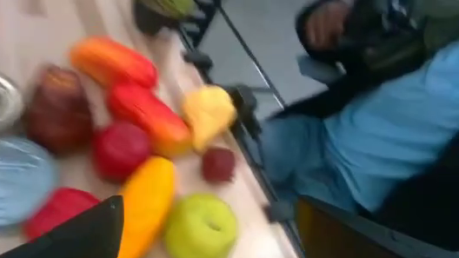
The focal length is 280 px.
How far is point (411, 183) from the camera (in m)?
0.592
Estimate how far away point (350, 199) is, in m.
0.694
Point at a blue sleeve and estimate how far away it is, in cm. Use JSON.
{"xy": [395, 130], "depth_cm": 59.8}
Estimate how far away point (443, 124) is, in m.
0.527
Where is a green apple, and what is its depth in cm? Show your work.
Pixel: (202, 230)
Endpoints: (168, 213), (230, 250)
Apparent size = sqrt((230 - 168)^2 + (250 - 213)^2) = 72 px
Real size: about 6.7 cm
Distance from the camera = focal length * real size / apparent size = 280 * 6.7 / 72 = 26.1 cm
